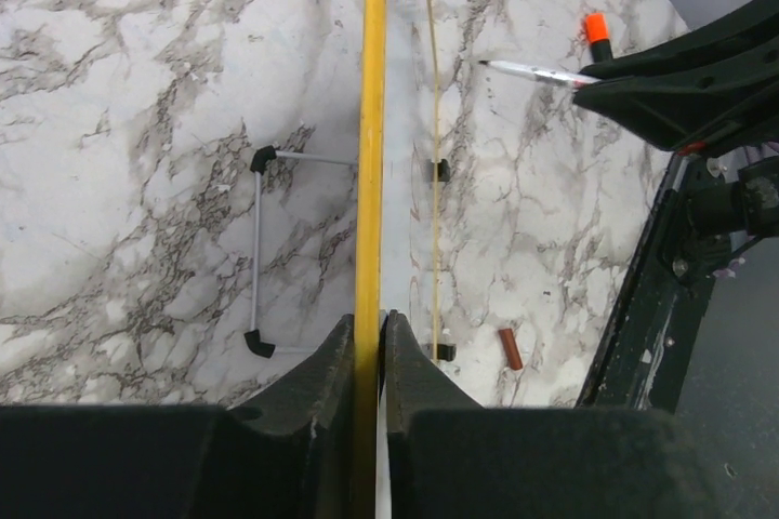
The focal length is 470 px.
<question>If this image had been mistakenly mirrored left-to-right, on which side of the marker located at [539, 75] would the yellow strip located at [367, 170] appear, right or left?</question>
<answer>Right</answer>
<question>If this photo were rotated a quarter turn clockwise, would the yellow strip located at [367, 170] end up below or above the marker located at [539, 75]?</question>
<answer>Above</answer>
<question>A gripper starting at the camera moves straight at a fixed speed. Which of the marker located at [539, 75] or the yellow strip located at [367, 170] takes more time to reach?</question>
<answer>The marker</answer>
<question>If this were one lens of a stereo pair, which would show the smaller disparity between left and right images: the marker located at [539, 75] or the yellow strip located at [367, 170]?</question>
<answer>The marker</answer>
